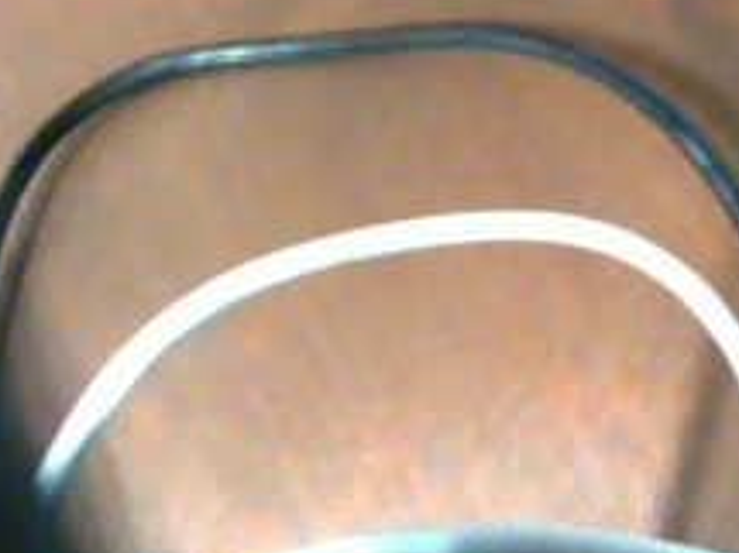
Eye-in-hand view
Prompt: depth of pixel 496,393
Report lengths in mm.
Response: 180 millimeters

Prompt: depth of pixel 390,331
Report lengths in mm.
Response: 191 millimeters

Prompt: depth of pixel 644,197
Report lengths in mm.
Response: 181 millimeters

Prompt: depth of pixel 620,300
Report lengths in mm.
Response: 177 millimeters

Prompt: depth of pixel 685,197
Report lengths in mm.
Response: 178 millimeters

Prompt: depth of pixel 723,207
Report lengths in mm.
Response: 175 millimeters

